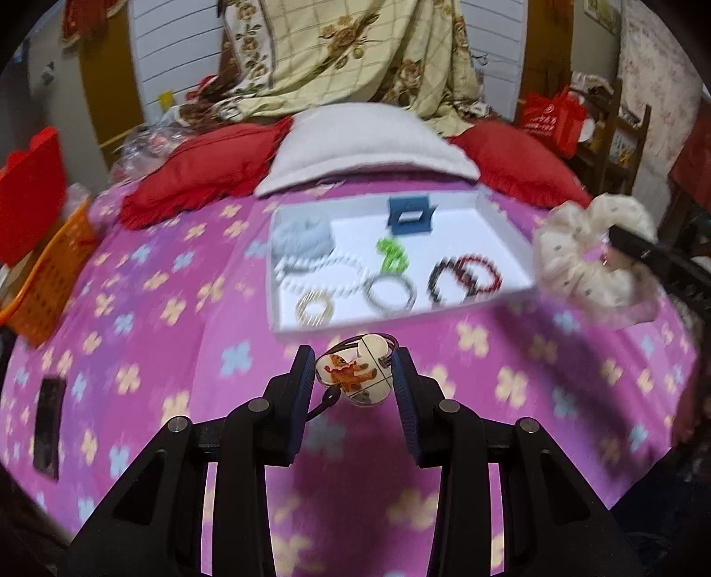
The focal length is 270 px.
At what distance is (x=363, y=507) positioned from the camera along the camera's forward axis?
0.555 feet

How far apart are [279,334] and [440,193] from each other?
32.9 cm

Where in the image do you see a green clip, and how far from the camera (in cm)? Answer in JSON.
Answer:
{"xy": [391, 255], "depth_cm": 33.9}

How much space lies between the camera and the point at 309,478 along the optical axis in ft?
0.611

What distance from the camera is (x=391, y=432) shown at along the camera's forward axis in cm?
21.3

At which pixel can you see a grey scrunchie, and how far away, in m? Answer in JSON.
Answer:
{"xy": [302, 237], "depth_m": 0.321}

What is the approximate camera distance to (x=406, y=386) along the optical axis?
0.085 meters

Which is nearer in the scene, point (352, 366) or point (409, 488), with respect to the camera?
point (352, 366)

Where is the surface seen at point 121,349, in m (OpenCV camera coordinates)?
(-0.298, 0.077, 0.257)

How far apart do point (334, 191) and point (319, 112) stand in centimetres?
22.2

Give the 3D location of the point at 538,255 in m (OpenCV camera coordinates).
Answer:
(0.144, -0.027, 0.174)

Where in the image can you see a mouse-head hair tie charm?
(355, 375)

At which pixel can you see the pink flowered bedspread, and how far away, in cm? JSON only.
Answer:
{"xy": [177, 355], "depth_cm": 25.9}

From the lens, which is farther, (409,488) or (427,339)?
(427,339)

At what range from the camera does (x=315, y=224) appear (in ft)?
1.114

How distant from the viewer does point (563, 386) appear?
0.222 metres

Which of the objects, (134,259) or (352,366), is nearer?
(352,366)

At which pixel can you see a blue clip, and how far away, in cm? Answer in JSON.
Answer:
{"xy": [410, 215], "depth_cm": 37.8}

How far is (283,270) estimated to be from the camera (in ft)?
1.059

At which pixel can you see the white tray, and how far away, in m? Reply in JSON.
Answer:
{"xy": [507, 231], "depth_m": 0.363}

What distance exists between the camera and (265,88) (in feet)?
2.444

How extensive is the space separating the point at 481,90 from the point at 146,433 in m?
1.546

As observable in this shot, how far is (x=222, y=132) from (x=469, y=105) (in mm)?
957
